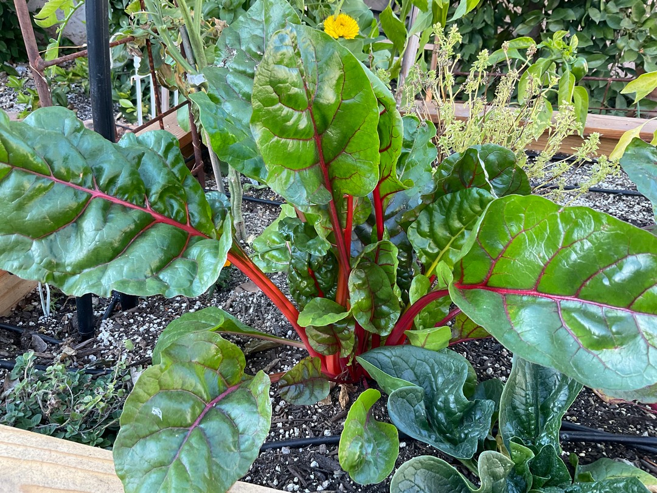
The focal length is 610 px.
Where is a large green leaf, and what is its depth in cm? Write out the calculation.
Position in the image: (314, 119)
Edge pixels: (294, 25), (333, 198)
Apparent span = sqrt((333 - 294)**2 + (198 - 25)**2) = 177 px
Real span ~ 22.0 cm
Distance from the camera = focal length * real span / apparent span = 610 * 22.0 / 177 = 75.8 cm
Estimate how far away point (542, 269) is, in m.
0.757
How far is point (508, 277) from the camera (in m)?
0.779
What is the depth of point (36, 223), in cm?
80.9
